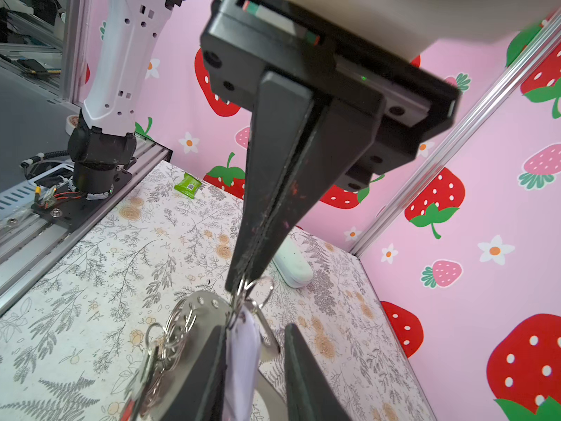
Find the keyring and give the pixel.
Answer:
(252, 285)

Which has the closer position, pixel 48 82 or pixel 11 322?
pixel 11 322

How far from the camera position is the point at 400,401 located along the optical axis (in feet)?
1.580

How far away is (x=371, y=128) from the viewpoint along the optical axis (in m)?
0.086

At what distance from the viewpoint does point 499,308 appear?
52.1 centimetres

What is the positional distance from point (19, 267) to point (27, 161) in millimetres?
212

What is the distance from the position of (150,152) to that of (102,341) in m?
0.503

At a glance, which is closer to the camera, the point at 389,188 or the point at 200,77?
the point at 200,77

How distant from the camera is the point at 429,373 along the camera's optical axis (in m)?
0.572

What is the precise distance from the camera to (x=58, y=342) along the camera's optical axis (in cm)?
24.6

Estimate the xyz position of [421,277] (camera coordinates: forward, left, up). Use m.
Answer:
(0.679, -0.371, -0.167)

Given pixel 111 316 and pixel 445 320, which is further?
pixel 445 320

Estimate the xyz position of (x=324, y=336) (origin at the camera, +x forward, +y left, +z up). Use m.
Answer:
(0.491, -0.084, -0.237)

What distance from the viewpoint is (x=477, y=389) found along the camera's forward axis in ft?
1.628

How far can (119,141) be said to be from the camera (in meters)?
0.368

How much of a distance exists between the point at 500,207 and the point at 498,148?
0.153 meters

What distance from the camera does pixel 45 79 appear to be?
606mm
